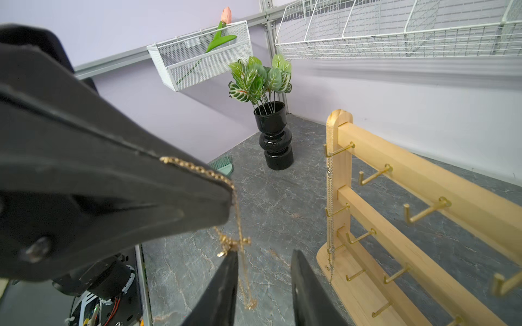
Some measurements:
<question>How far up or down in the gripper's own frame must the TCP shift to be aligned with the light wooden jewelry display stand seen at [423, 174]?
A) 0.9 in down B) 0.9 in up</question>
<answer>B)</answer>
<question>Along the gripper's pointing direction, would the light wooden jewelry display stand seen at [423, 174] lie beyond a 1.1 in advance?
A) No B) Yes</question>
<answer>B)</answer>
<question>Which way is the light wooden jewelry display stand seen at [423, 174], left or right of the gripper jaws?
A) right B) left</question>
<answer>A)</answer>
